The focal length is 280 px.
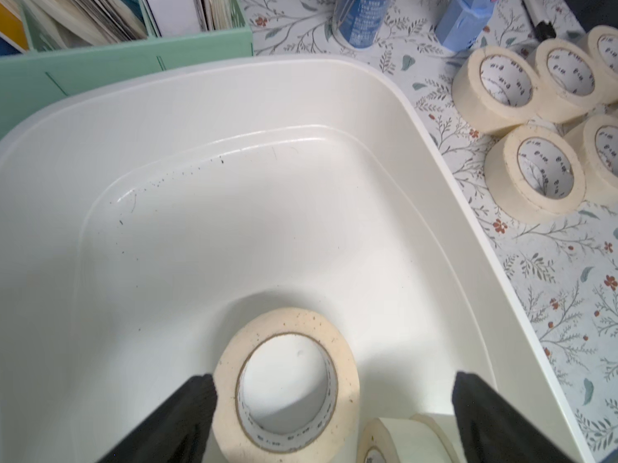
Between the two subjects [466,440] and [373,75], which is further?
[373,75]

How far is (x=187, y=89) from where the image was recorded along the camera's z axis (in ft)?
0.782

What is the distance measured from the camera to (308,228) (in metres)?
0.298

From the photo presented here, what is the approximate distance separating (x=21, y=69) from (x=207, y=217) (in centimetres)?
16.3

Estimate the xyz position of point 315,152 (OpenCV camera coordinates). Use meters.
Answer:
(0.009, -0.086, 0.323)

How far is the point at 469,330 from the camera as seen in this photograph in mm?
251

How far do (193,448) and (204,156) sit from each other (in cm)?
26.6

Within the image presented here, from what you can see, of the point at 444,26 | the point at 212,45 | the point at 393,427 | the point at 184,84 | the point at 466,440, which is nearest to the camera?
the point at 466,440

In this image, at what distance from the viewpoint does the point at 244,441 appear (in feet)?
0.691

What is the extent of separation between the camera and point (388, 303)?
0.933 feet

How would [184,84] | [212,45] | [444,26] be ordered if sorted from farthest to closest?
[444,26]
[212,45]
[184,84]

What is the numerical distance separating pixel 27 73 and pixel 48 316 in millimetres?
173

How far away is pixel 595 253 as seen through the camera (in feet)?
1.094

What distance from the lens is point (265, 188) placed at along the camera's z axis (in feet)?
1.000

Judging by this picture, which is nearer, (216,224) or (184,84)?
(184,84)

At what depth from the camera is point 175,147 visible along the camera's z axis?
0.283m

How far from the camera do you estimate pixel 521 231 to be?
0.331 m

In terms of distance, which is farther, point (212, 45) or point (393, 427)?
point (212, 45)

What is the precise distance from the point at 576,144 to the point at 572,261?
15.3cm

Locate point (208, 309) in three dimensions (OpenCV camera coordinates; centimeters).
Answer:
(-9.2, 6.7, 26.7)

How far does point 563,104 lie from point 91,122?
21.43 inches

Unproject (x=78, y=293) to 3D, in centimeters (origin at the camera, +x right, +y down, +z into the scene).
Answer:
(-19.0, 4.8, 24.7)

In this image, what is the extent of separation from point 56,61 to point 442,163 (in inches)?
12.44
